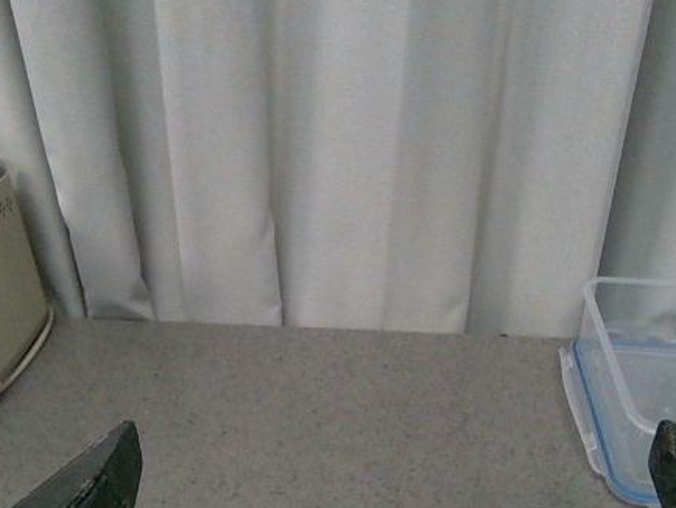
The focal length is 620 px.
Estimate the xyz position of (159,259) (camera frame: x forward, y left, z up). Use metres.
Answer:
(0.634, 0.182, -0.006)

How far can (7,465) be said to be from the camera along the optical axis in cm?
46.9

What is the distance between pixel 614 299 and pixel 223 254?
1.247 ft

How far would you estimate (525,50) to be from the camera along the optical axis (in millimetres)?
526

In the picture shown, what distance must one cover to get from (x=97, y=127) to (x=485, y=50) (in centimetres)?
33.9

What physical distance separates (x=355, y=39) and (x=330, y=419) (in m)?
0.314

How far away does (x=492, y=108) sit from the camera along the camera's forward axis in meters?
0.550

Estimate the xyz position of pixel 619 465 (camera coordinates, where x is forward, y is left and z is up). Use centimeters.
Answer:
(44.4, -20.6, -15.5)

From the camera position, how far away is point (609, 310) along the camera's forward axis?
60.1cm

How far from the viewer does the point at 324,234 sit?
59.9 cm

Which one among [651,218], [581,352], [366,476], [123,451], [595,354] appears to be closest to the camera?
[123,451]

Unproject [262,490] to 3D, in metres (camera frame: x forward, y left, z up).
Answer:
(0.446, 0.056, -0.175)

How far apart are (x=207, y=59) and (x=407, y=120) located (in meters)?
0.172

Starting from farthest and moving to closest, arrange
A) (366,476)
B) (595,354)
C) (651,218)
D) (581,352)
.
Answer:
(651,218) > (581,352) > (595,354) > (366,476)

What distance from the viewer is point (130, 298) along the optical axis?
63.6 cm

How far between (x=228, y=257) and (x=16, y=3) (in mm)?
272

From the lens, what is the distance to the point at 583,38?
0.510 metres

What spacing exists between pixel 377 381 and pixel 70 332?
32.4cm

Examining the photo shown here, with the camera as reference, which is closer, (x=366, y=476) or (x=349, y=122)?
(x=366, y=476)

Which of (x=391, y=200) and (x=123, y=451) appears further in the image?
(x=391, y=200)

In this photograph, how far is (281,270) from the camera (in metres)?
0.629

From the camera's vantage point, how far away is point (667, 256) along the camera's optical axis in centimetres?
60.2

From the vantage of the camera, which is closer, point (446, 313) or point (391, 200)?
point (391, 200)
